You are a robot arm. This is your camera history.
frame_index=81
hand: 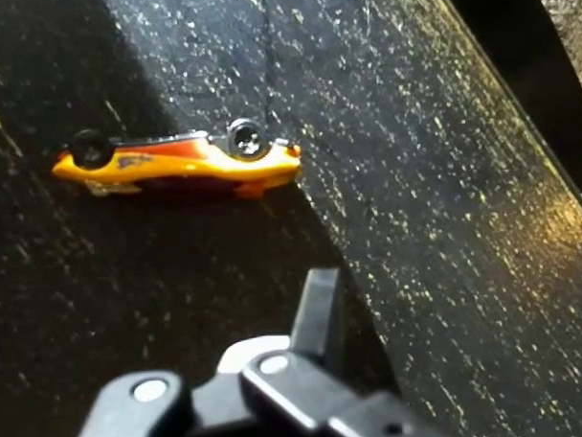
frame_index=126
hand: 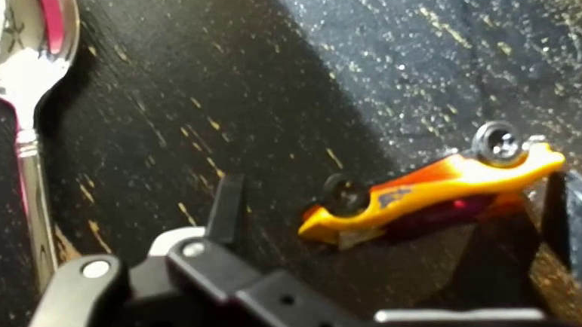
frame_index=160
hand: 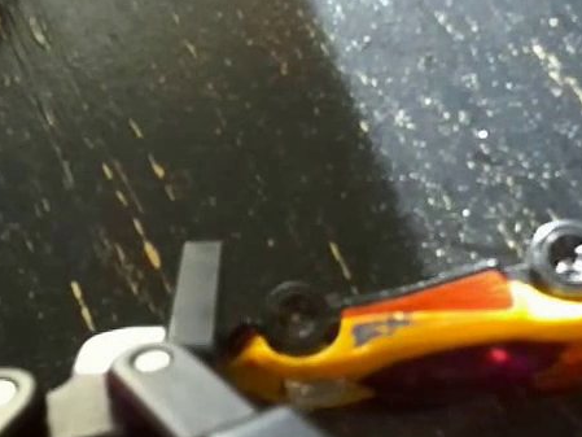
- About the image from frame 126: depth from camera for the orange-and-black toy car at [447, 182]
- 0.148 m
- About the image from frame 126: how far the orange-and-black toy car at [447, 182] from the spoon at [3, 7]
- 0.144 m
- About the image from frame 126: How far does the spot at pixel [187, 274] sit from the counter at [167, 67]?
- 0.095 m
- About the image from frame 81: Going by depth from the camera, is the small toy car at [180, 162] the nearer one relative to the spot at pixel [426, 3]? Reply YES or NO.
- YES
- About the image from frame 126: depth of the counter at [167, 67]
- 0.185 m
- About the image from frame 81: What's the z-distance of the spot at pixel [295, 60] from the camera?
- 0.251 m
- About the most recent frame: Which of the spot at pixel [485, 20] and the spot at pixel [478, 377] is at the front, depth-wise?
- The spot at pixel [478, 377]
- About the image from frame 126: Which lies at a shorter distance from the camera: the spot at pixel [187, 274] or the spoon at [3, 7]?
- The spot at pixel [187, 274]
